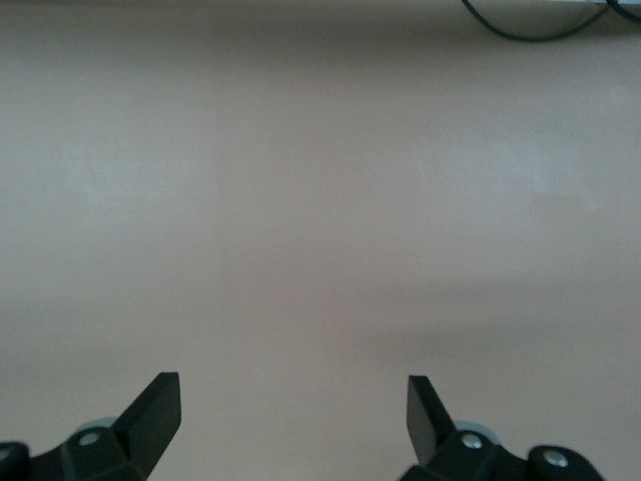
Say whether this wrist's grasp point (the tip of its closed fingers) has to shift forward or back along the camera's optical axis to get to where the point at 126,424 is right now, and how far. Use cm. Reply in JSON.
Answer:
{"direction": "back", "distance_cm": 5.0}

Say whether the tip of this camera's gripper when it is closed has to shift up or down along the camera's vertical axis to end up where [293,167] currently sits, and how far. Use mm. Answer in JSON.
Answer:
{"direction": "up", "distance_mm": 165}

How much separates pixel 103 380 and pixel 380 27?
64.2cm

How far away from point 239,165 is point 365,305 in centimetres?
27.1

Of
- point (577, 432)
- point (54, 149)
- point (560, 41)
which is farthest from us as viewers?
point (577, 432)

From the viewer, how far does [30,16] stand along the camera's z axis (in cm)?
50.9

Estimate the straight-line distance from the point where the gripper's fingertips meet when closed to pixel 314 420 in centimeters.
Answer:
46.9

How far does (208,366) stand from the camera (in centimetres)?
56.4

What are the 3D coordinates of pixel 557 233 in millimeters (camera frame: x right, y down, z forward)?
(361, -12, 593)

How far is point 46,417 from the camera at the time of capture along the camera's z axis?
1.802 ft

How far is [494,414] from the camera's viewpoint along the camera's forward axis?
1.988ft

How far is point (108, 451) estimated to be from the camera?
0.101 m

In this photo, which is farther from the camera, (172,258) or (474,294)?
(474,294)

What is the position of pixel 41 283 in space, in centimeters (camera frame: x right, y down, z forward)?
(-39.3, 5.7, 53.5)

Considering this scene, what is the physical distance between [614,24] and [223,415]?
0.823 m

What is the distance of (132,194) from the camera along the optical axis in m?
0.537

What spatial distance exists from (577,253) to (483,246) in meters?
0.154

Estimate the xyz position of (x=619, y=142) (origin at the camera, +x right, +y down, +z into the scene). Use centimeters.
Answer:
(45.5, -15.3, 59.0)

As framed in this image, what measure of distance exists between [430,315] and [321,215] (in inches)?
8.79

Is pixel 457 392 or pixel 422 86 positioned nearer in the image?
pixel 422 86

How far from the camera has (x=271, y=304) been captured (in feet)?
1.853

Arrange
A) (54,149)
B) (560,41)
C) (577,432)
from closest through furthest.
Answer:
(54,149)
(560,41)
(577,432)

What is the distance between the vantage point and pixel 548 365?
0.607m

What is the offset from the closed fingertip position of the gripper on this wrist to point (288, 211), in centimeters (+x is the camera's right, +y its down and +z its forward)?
(-3.8, -10.3, 39.3)

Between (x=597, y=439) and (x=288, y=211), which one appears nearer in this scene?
(x=288, y=211)

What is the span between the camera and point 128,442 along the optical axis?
11.3 centimetres

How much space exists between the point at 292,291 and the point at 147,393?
0.437 metres
